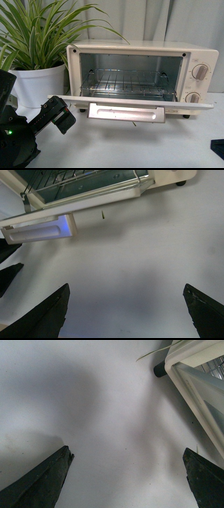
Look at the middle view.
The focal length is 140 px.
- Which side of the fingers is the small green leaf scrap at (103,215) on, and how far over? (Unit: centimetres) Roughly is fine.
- Left 3 centimeters
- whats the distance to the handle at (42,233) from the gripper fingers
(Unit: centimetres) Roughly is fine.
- Around 16 centimeters
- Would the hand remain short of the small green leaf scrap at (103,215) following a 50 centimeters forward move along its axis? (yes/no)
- No
